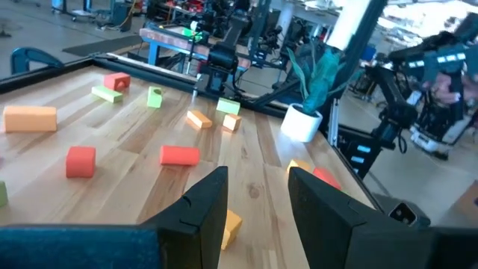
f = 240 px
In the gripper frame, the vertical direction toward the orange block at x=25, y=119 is down.
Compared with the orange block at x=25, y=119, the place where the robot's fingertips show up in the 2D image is lower.
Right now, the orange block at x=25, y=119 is 41.8 cm from the gripper tips.
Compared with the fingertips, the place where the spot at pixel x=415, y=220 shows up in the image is lower.
